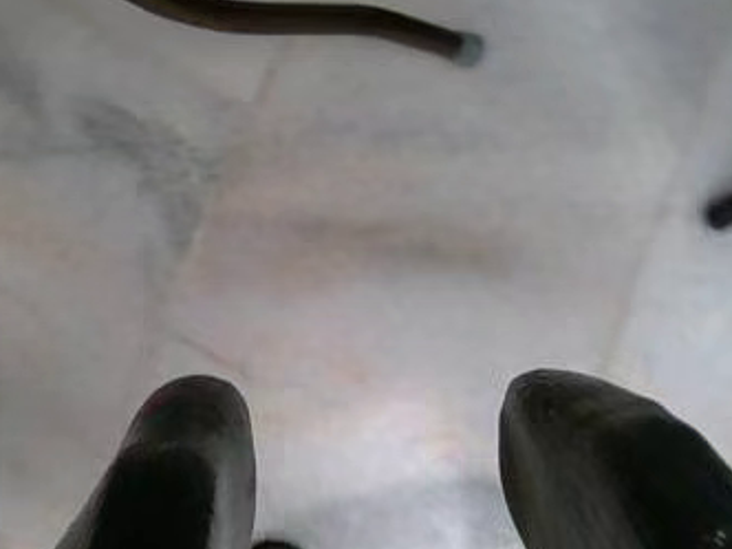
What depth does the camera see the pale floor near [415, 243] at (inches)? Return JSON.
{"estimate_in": 27}
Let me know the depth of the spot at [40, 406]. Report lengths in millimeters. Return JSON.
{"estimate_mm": 648}
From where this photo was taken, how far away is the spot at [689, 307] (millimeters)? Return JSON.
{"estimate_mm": 698}
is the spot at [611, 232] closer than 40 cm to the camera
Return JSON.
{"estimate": false}
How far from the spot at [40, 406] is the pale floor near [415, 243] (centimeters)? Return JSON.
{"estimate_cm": 31}
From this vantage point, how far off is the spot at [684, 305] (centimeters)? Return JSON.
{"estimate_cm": 70}
